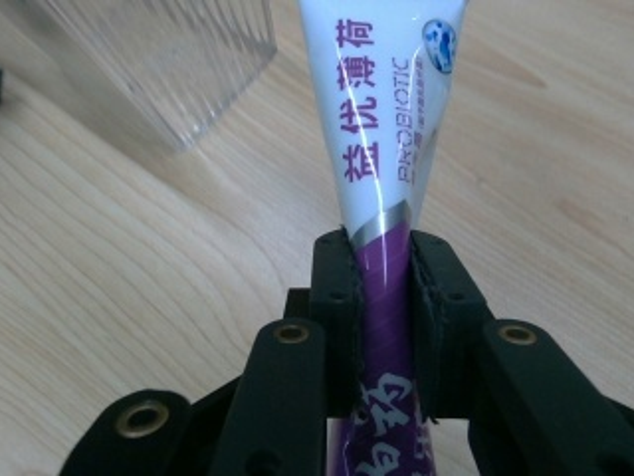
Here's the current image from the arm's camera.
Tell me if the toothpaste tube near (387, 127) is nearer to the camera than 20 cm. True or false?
true
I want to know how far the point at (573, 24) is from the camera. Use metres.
I'd estimate 0.220 m.
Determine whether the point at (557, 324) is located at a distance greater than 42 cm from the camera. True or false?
false
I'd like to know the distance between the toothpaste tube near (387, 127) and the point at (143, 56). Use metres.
It's about 0.126 m.
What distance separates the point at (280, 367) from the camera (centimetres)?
That's 6.3 cm.
